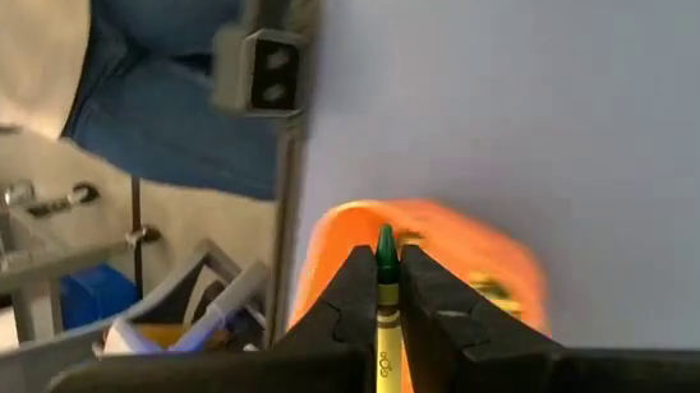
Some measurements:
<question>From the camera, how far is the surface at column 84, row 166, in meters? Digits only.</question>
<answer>2.188</answer>
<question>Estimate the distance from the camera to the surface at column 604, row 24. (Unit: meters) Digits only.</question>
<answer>0.169</answer>
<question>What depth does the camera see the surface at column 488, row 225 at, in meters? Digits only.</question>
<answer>0.212</answer>
